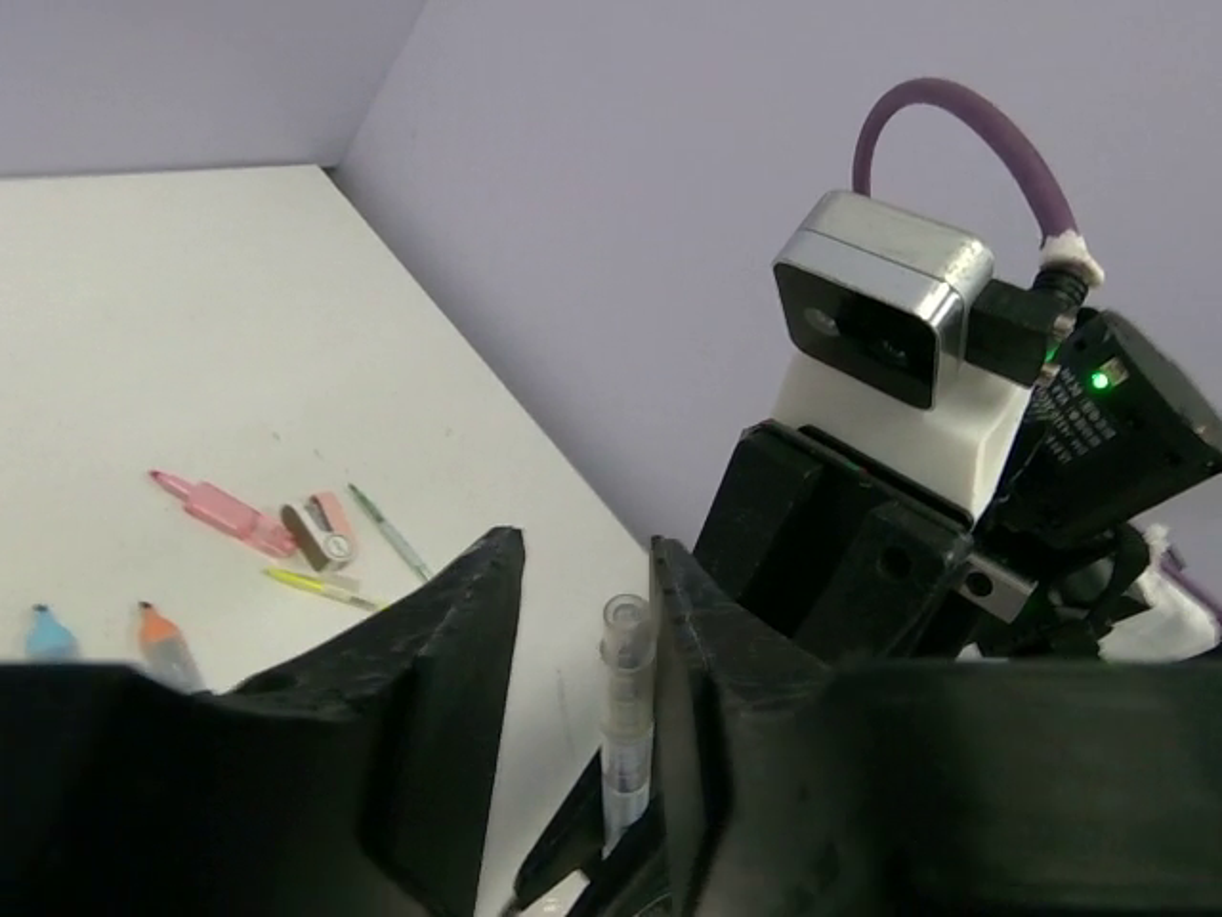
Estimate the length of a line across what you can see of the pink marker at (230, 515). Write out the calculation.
True size: about 11.6 cm
Edges: (150, 472), (294, 550)
Apparent size = sqrt((294 - 150)^2 + (550 - 472)^2) = 164 px
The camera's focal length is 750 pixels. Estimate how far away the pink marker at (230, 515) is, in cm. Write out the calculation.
Depth = focal length * true size / apparent size = 750 * 11.6 / 164 = 53.0 cm
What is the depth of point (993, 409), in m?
0.18
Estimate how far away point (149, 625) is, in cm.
48.7
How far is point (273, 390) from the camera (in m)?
0.66
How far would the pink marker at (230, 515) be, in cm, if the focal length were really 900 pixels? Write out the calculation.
Depth = focal length * true size / apparent size = 900 * 11.6 / 164 = 63.7 cm
